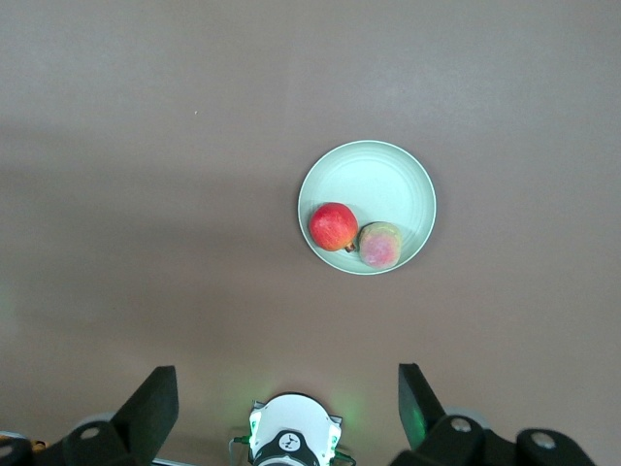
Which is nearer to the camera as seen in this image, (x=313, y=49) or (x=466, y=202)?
(x=313, y=49)

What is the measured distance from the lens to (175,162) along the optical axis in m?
0.652

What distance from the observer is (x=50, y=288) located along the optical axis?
0.749m

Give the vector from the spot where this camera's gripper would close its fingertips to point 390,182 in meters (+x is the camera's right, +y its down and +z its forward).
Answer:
(0.139, -0.147, 0.457)

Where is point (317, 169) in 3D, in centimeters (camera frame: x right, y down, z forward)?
(0.8, -10.7, 61.8)

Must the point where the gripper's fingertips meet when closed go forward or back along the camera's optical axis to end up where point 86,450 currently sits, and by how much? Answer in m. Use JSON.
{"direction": "back", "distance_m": 0.068}

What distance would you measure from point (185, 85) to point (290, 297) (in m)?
0.408

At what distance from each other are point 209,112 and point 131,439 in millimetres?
587

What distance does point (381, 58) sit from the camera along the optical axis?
0.573 meters

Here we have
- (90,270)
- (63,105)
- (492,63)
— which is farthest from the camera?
(90,270)

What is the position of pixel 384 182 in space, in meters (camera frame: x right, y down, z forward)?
(0.119, -0.087, 0.622)

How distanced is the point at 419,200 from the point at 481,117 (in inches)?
6.18

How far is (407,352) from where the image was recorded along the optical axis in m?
0.706

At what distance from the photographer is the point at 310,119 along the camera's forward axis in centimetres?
60.9

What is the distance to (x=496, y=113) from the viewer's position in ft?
1.891

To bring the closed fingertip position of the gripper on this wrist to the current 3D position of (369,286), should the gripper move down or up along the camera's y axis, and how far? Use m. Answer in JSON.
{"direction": "down", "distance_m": 0.035}

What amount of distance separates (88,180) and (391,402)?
71.2 centimetres

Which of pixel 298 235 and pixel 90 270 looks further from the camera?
pixel 90 270

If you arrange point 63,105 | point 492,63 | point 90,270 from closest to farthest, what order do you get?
point 492,63 < point 63,105 < point 90,270

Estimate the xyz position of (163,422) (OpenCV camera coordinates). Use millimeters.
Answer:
(-54, 68, 135)

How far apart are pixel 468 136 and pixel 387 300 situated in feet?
1.014

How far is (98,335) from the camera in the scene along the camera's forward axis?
76.8cm

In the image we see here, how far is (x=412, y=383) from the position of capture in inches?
5.09

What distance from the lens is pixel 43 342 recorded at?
78.7 centimetres

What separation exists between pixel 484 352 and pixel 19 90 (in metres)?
0.950

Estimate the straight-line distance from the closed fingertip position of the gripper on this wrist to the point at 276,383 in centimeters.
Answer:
64.2

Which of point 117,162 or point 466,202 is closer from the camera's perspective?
point 466,202
